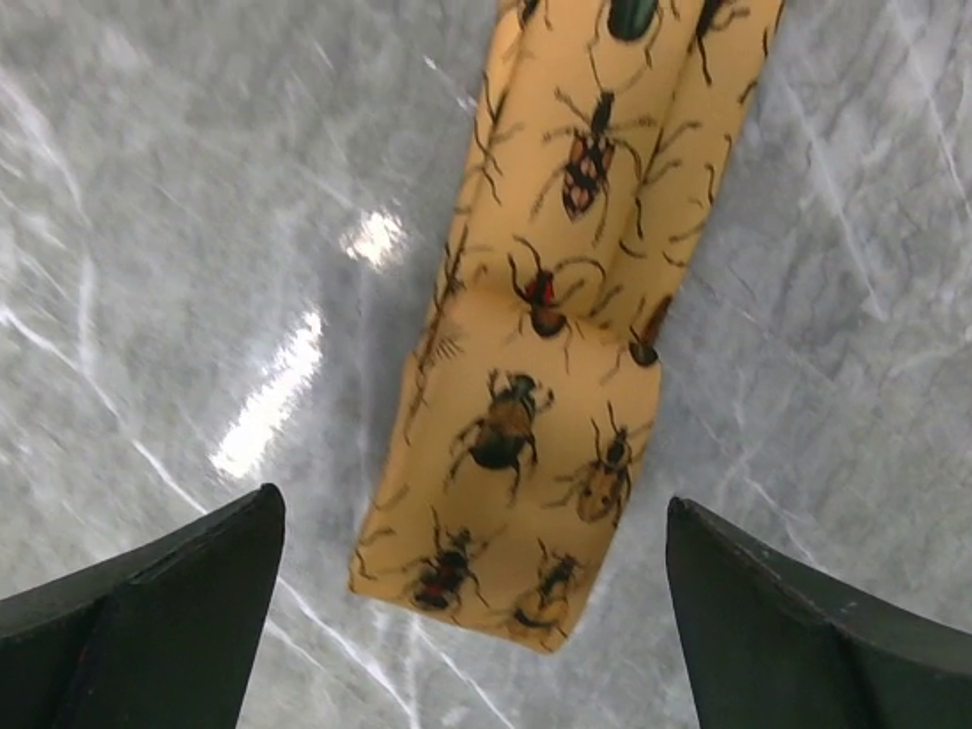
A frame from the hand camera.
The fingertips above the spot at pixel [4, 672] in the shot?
Yes.

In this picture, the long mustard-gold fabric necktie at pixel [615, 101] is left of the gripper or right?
Should be right.

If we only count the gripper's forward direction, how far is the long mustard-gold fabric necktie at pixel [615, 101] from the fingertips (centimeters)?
6.9 cm ahead.

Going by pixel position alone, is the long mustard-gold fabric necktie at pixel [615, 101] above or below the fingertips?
In the 2D image, the long mustard-gold fabric necktie at pixel [615, 101] is above the fingertips.

